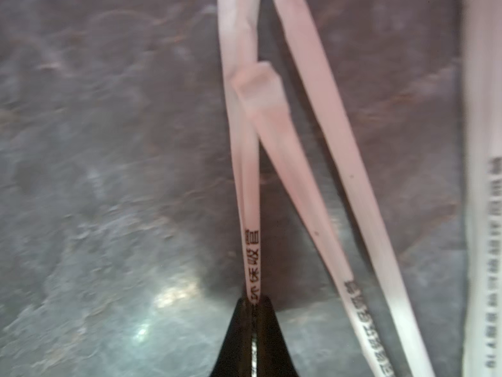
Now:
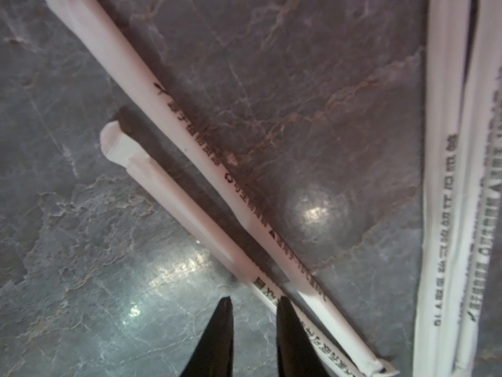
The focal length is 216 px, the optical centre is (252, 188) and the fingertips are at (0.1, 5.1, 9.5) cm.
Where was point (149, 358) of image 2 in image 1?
out of view
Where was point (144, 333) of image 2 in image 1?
[163, 364]
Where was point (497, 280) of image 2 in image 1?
out of view
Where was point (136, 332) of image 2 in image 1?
[154, 363]
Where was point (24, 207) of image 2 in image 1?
[48, 229]
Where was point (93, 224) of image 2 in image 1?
[115, 246]
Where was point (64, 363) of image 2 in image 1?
out of view
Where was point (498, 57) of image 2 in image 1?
out of view
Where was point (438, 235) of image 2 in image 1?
[486, 264]
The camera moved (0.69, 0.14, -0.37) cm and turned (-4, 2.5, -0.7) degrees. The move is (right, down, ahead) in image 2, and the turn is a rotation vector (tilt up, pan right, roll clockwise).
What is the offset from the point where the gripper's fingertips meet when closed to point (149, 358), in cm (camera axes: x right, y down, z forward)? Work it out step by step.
In image 1: out of view, so can't triangulate
Depth by eye ~ 11.7 cm
Right of the camera ~ -5.6 cm
Down from the camera ~ 8.6 cm
From the fingertips = (right, down, depth) - fingertips = (-5.6, 8.6, 11.7) - (0.1, 5.1, 9.5) = (-5.7, 3.5, 2.2) cm
Between the fingers? no
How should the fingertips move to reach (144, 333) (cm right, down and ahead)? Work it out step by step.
In image 1: (163, 364)
Lens distortion: small
Without the rotation = (163, 364) rotated by (4, -2.5, 0.7) degrees = (155, 342)
Shift in x = 155 - 144 = 11 px
Pixels from centre = 155 - 252 = -97 px
Depth = (focal length * move right - pixels from centre * move ahead) / shift = (216 * 0.69 - (-97) * (-0.37)) / 11 = (149.04 - 35.89) / 11 = 113.15 / 11 = 10.3 cm
Right of the camera ~ -5.1 cm
Down from the camera ~ 6.5 cm
From the fingertips = (right, down, depth) - fingertips = (-5.1, 6.5, 10.3) - (0.1, 5.1, 9.5) = (-5.2, 1.4, 0.8) cm
Between the fingers? no
